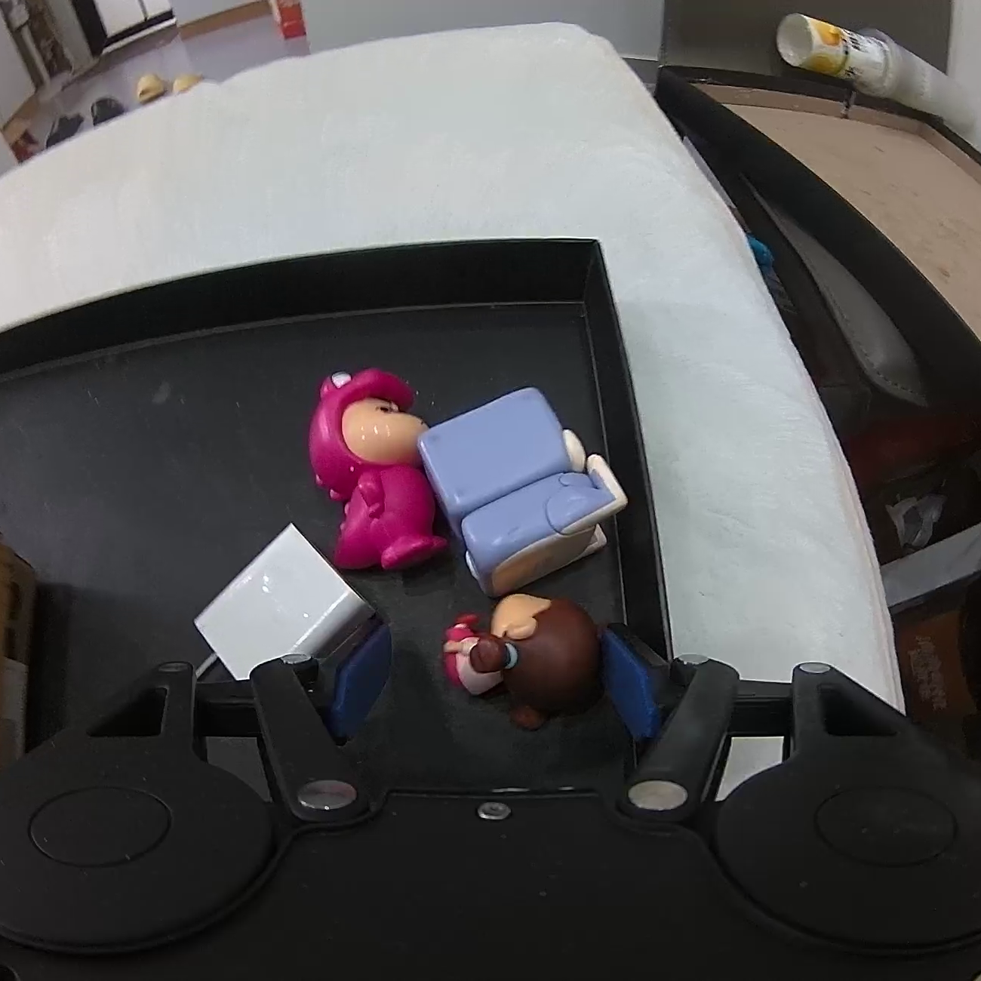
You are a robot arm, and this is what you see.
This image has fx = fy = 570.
[INFO] the brown-haired figurine width: 2.8 cm
[INFO] depth reading for the brown-haired figurine: 13.6 cm
